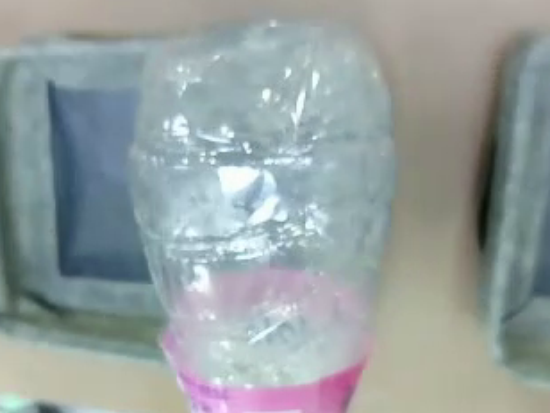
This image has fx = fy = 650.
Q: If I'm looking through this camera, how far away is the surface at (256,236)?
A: 0.096 m
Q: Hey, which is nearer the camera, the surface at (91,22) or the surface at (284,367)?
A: The surface at (284,367)
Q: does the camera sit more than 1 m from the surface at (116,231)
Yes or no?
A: No
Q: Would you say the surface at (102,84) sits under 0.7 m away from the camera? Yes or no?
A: Yes
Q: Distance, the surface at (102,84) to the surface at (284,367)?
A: 0.415 m
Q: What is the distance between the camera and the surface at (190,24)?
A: 0.462 m
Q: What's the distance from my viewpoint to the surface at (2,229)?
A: 0.483 m
